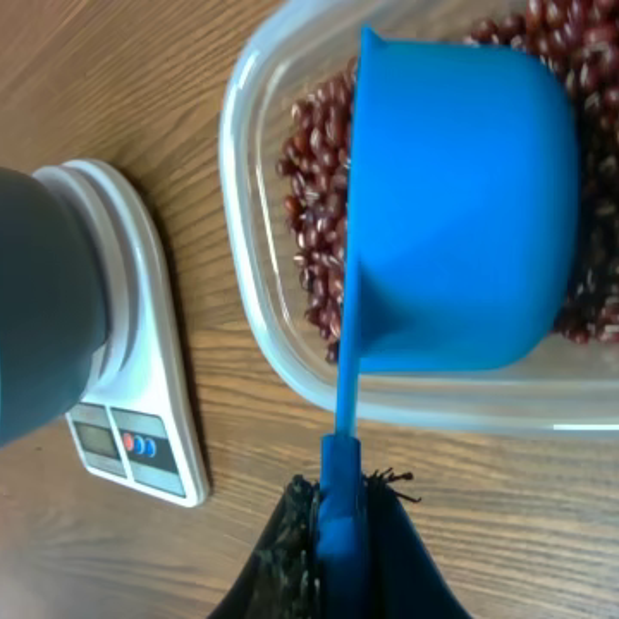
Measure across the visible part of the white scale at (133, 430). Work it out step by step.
Real span: about 21.8 cm
Edges: (81, 160), (145, 493)
Span in the image = sqrt((145 - 81)^2 + (493 - 160)^2) = 339 px
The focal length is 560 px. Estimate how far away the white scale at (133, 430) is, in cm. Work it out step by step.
Distance = focal length * real span / span in the image = 560 * 21.8 / 339 = 36.0 cm
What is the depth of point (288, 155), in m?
0.178
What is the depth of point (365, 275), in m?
0.111
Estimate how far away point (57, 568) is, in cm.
55.1
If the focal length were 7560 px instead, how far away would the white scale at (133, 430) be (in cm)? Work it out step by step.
Distance = focal length * real span / span in the image = 7560 * 21.8 / 339 = 486.2 cm
